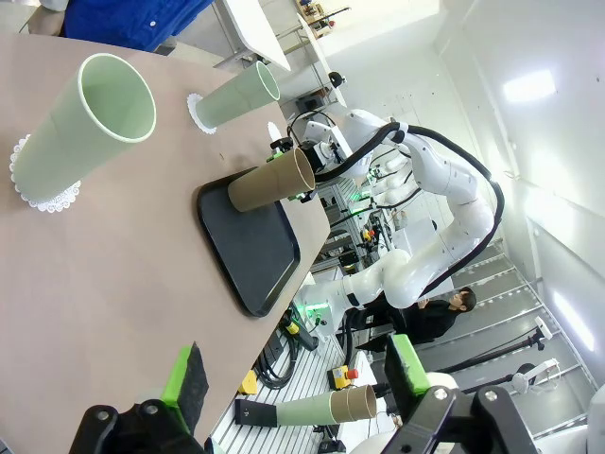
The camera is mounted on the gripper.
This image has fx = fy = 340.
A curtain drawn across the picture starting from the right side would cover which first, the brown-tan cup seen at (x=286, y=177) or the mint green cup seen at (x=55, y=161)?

The brown-tan cup

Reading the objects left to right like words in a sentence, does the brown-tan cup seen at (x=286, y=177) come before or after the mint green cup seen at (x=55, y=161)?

After

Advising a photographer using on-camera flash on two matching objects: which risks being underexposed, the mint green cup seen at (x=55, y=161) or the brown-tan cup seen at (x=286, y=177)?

The brown-tan cup

